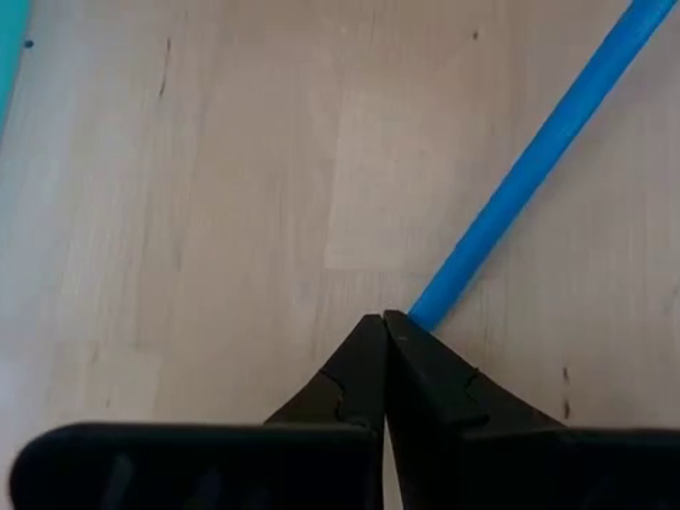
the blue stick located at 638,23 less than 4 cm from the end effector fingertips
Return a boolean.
False
